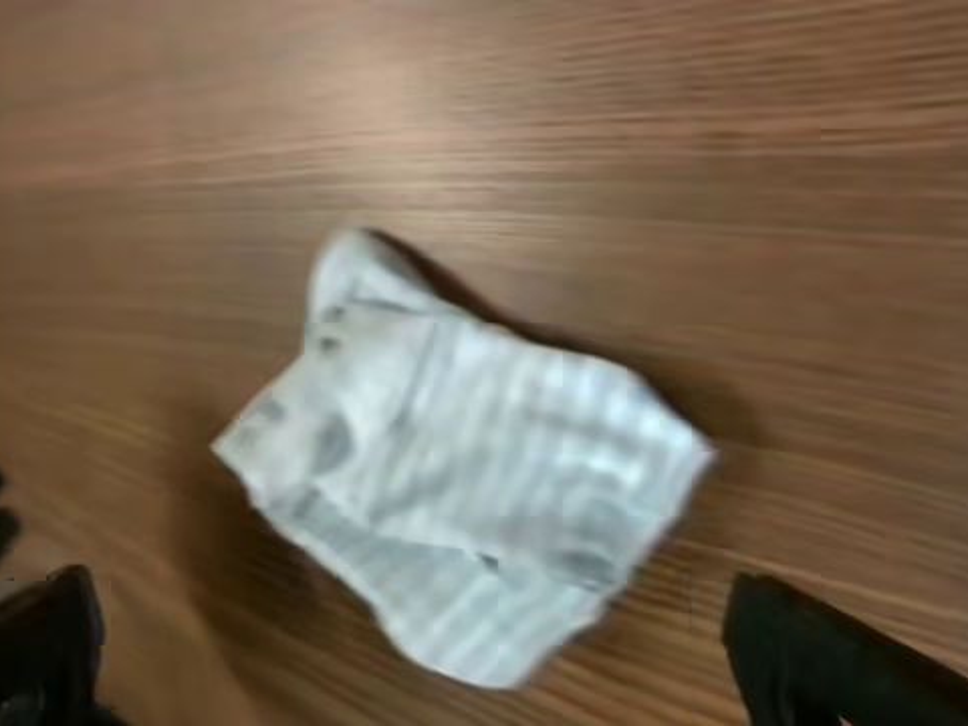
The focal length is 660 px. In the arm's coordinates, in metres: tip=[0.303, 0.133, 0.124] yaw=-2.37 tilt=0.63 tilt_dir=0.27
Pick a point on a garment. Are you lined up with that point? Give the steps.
Garment: at (462, 456)
Spot straight below the gripper: (633, 440)
Gap right in the picture ≈ -0.052 m
Gap up in the picture ≈ -0.012 m
Picture right, in the arm's axes = (cos(yaw), sin(yaw)) = (cos(-2.37), sin(-2.37)) = (-0.717, -0.697)
Picture up, in the arm's axes = (-sin(yaw), cos(yaw)) = (0.697, -0.717)
Move = gap right × picture right + gap up × picture up = -0.052 × (-0.717, -0.697) + (-0.012) × (0.697, -0.717) = (0.029, 0.045) m
Target = tip + move = (0.303, 0.133) + (0.029, 0.045) = (0.332, 0.178) m
Distance to move = √(0.029² + 0.045²) = 0.054 m
Lined up (within 0.02 m)? 0.054 ≥ 0.02, so no
